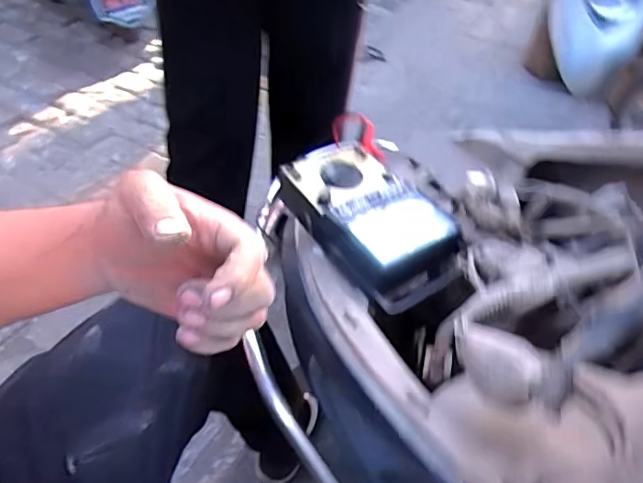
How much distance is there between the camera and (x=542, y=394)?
0.772 ft

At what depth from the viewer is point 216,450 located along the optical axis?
1013 millimetres

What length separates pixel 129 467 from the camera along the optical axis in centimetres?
53.3

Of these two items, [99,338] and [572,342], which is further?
[99,338]

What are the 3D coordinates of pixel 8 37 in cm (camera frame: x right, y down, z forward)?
(-136.5, -90.5, 238.0)

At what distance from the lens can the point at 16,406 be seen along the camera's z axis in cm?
55.7

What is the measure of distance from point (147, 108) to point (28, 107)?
0.420 meters

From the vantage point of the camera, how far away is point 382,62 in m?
2.150

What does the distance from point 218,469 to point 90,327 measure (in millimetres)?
527

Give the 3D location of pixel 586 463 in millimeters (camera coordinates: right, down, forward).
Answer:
(135, 112, 250)

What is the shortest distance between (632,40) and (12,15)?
2666mm

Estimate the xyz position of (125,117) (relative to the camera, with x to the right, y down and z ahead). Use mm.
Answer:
(-662, -428, 1814)

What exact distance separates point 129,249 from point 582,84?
2.202 metres

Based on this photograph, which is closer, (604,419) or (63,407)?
(604,419)

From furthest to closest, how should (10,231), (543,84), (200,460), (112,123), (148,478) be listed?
(543,84)
(112,123)
(200,460)
(148,478)
(10,231)

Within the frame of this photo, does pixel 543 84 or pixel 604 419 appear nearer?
pixel 604 419

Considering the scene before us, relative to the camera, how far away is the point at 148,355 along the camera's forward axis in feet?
1.914

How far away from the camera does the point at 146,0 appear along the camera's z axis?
1.896 m

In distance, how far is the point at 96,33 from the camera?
2306 millimetres

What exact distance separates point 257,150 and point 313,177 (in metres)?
0.527

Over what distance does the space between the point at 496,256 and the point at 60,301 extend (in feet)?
1.155

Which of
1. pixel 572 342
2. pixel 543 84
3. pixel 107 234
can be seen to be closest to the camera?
pixel 572 342

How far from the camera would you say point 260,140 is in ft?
3.307
